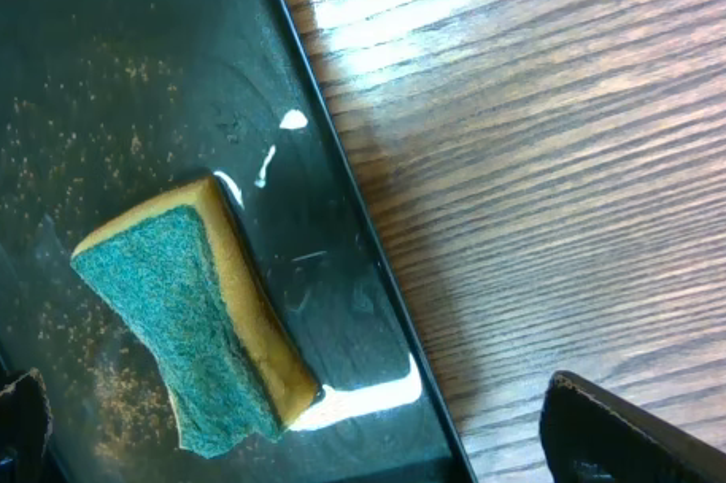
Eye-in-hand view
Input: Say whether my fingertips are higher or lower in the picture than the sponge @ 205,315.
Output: Lower
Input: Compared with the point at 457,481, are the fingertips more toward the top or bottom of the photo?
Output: Top
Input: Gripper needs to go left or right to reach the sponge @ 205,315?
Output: Left
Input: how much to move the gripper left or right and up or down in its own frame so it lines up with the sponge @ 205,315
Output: Left by 3.0 cm and down by 3.6 cm
